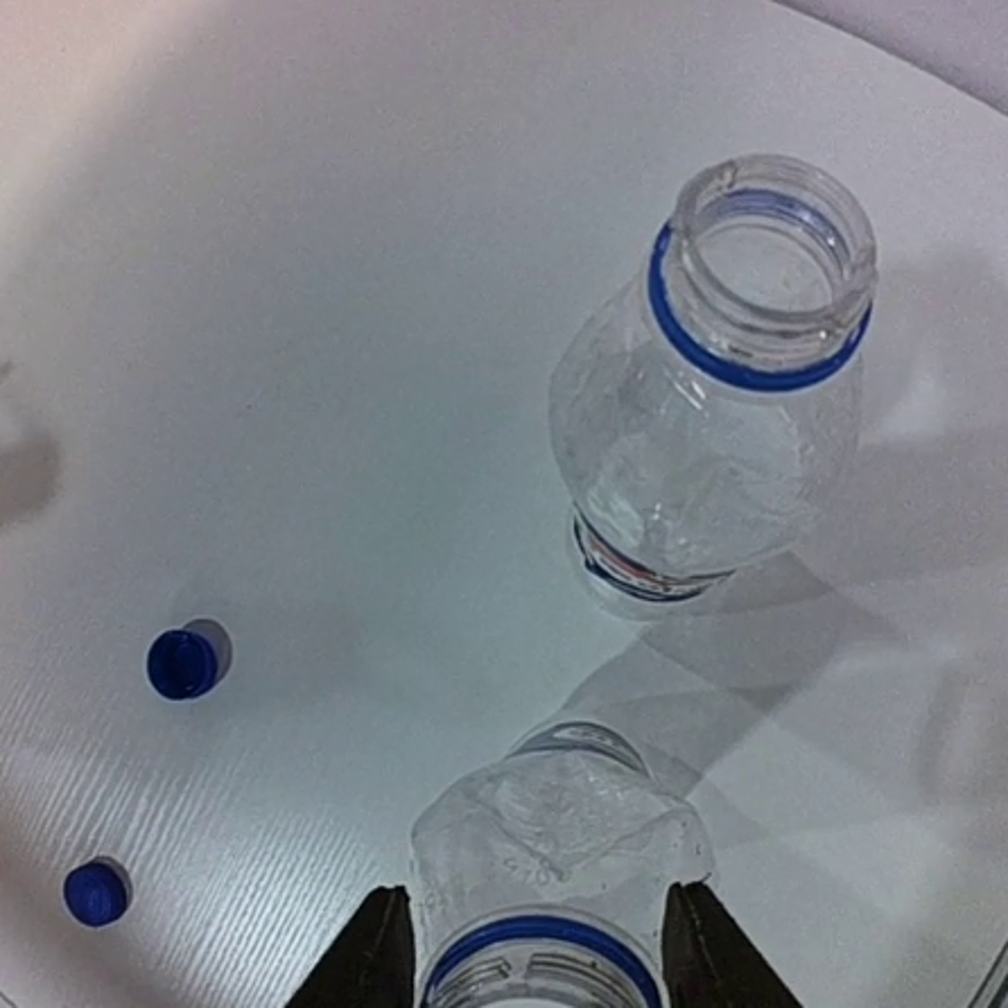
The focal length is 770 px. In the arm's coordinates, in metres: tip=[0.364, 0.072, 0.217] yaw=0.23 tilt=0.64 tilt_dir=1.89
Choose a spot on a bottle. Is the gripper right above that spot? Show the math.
Bottle: pixel (767, 353)
Going straight down, the gripper lands at: (537, 923)
Offset right in the image: about 0.031 m
Offset up in the image: about 0.071 m
Image right, in the arm's axes = (cos(yaw), sin(yaw)) = (cos(0.23), sin(0.23)) = (0.974, 0.228)
Image up, in the arm's axes = (-sin(yaw), cos(yaw)) = (-0.228, 0.974)
Move = offset right * image right + offset up * image up = 0.031 * (0.974, 0.228) + 0.071 * (-0.228, 0.974) = (0.014, 0.076) m
New position = tip + move = (0.364, 0.072) + (0.014, 0.076) = (0.378, 0.148) m
Distance to move = sqrt(0.014^2 + 0.076^2) = 0.077 m
Lined up (within 0.02 m)? 0.077 >= 0.02, so no
